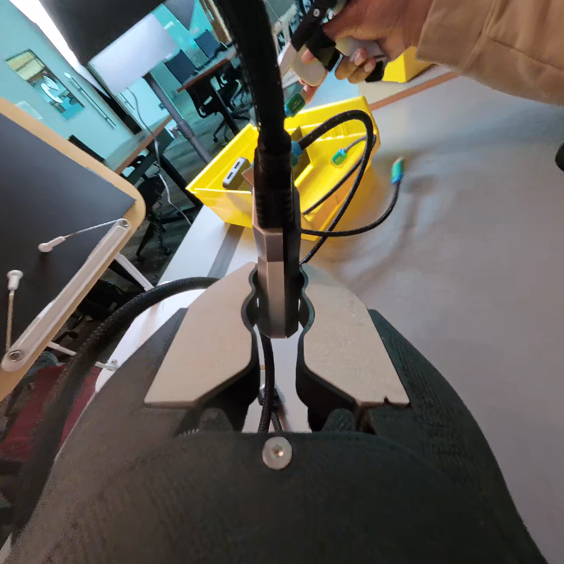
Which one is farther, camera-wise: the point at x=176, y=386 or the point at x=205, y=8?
the point at x=205, y=8
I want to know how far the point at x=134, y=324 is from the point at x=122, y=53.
0.565 m
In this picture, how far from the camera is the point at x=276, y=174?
0.079 m
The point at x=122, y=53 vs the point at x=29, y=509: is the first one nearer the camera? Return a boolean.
false
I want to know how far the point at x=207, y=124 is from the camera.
4.418 m
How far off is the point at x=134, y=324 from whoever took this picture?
0.474 m
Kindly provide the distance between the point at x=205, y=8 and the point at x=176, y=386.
5.974 m
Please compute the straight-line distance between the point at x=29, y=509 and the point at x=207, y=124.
5.341 m
